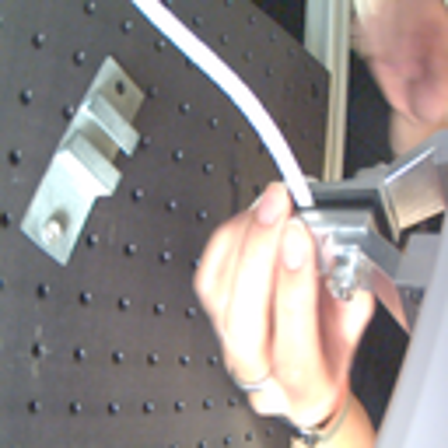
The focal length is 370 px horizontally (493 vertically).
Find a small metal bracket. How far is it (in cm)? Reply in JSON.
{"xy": [82, 169], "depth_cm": 16.5}
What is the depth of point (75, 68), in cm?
18.2
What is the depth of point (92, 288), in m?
0.192
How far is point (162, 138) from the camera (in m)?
0.219
